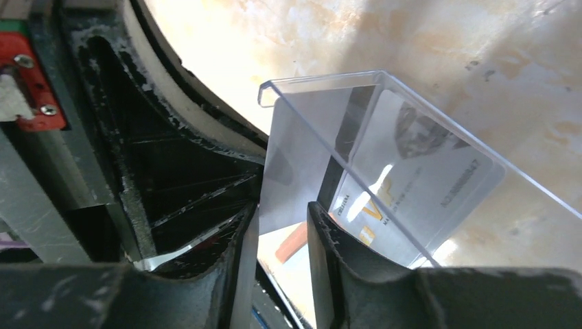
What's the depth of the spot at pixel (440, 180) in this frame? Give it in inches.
5.3 in

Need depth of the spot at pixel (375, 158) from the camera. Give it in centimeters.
15.4 cm

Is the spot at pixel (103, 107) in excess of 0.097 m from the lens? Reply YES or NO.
NO

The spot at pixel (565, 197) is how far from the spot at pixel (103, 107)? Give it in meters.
0.150 m

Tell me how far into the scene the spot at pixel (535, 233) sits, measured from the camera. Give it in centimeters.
11.8 cm

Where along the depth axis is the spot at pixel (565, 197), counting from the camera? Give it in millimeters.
107 mm

